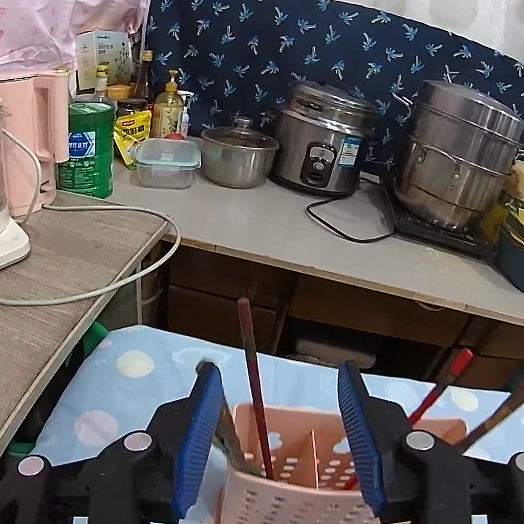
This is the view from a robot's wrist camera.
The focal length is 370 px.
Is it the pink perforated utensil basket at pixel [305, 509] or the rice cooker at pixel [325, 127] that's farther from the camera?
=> rice cooker
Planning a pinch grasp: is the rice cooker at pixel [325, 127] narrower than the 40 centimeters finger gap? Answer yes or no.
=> Yes.
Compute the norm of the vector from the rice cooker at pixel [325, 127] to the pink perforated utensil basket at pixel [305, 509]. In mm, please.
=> 770
